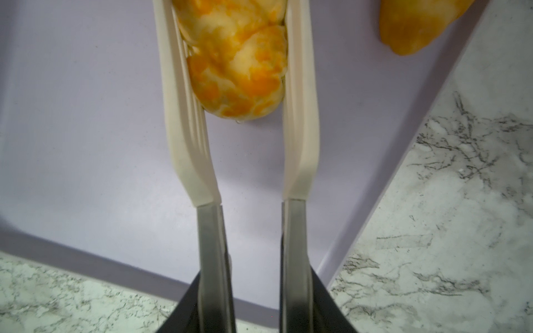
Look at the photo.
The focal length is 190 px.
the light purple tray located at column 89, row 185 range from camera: 5.3in
